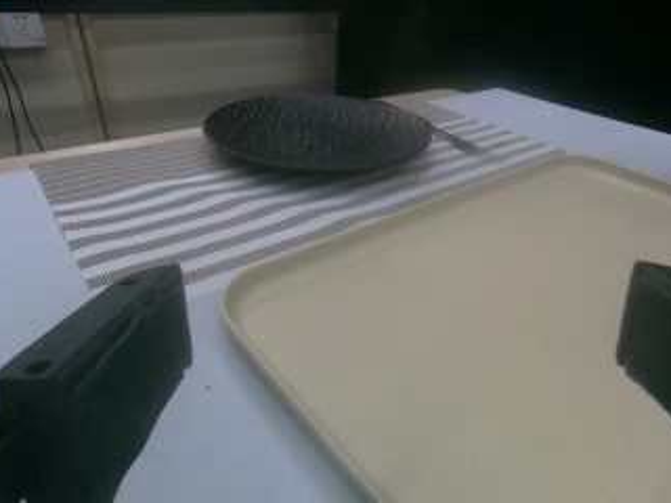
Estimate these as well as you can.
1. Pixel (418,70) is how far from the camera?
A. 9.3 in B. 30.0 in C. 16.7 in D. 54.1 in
D
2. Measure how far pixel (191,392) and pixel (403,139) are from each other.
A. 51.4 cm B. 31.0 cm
B
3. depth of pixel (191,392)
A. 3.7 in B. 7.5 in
B
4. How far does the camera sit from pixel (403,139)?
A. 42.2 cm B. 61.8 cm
A
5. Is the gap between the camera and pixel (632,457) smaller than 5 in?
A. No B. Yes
A
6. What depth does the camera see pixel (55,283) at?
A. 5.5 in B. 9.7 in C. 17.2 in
B
